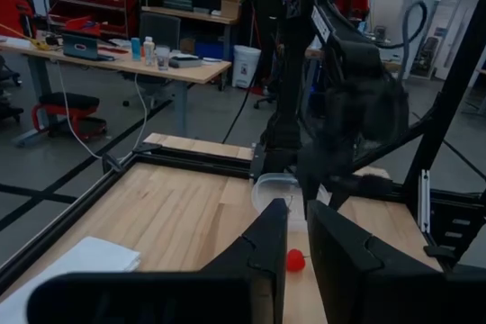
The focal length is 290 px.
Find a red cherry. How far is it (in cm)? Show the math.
Location: (295, 257)
Edges: (296, 248), (296, 271)
Size in the image = 271 − 248 = 23 px
Physical size ≈ 3.9 cm
Depth = focal length × physical size / size in the image = 290 × 3.9 / 23 = 49.2 cm
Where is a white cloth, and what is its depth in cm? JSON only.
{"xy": [94, 256], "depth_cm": 47.4}
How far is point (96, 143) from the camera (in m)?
2.512
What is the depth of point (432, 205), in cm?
75.7
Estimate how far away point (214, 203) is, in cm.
65.6
